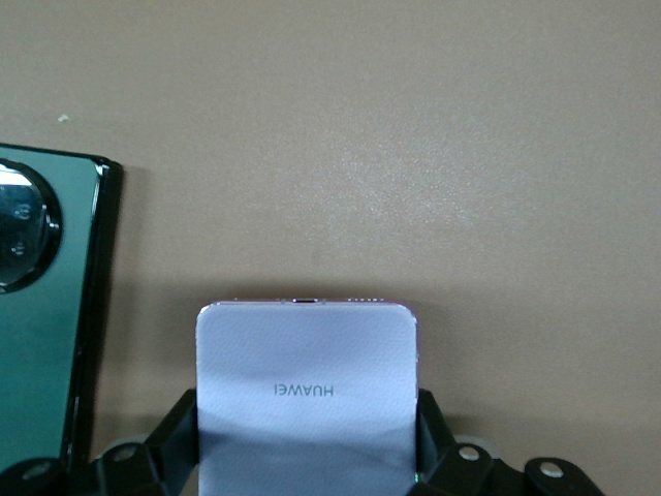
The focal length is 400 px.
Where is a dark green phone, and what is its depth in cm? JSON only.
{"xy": [58, 196], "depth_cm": 13.8}
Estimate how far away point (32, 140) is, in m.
0.149
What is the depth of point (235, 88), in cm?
14.6
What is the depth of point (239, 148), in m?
0.147
